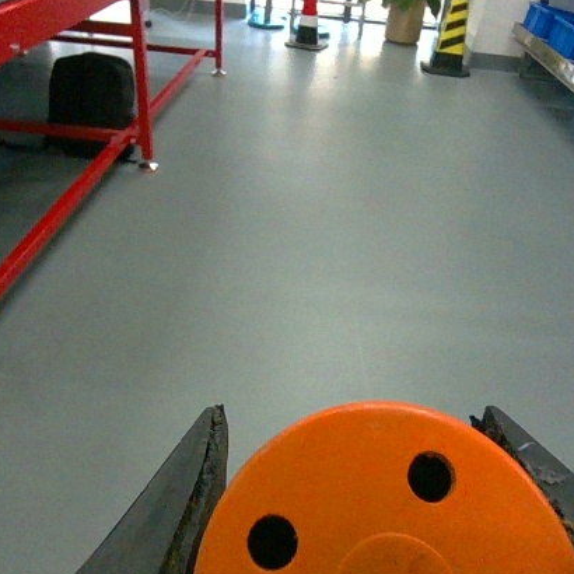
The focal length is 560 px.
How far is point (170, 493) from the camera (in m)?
0.07
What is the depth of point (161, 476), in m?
0.07
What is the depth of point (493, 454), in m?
0.07
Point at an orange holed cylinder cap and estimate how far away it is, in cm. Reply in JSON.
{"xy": [370, 497], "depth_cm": 6.5}
